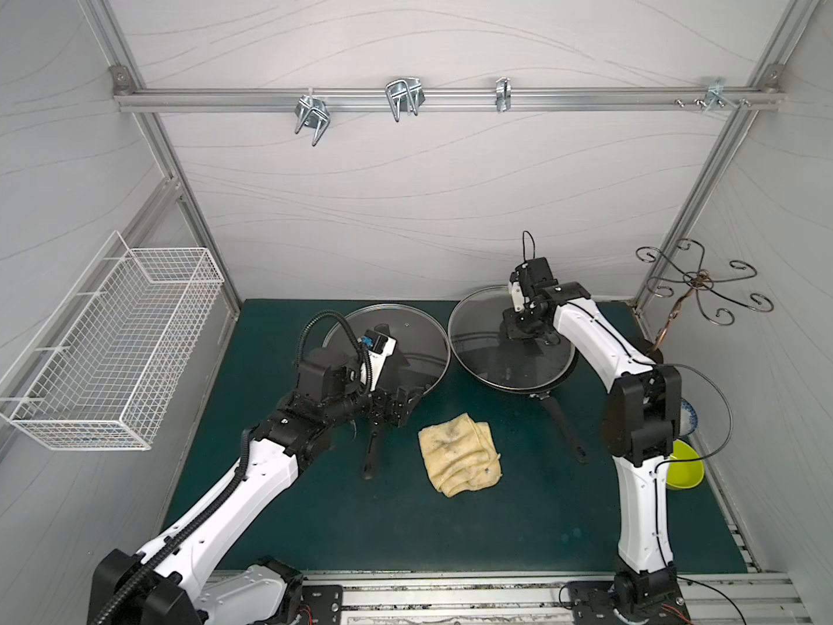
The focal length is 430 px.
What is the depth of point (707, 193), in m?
0.979
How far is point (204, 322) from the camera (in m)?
0.756
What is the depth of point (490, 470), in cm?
90.8
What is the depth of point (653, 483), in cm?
61.6
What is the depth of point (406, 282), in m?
1.212
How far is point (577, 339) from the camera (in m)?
0.684
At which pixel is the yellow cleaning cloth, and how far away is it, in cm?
(460, 455), 92.2 cm
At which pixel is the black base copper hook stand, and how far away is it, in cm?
(692, 277), 84.5 cm
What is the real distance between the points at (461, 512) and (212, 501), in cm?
53.7
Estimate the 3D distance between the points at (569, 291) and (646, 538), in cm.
40.1
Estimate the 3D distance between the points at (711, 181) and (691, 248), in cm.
19.0
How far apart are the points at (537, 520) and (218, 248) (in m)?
1.005
